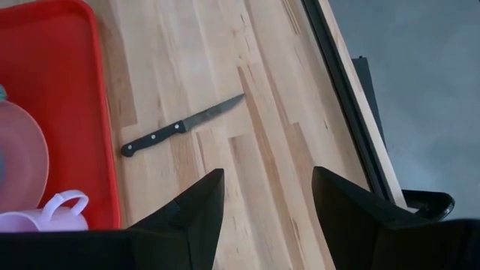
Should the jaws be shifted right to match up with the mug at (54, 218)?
no
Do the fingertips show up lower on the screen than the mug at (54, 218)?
No.
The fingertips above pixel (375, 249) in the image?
Yes.
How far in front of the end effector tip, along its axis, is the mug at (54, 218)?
The mug at (54, 218) is 15.0cm ahead.
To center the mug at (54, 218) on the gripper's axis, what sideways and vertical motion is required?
Move 25.0cm left and 14.8cm down.
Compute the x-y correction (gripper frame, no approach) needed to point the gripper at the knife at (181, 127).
Move 10.9cm left and 6.4cm down.
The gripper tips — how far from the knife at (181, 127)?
29.3cm from the fingertips.
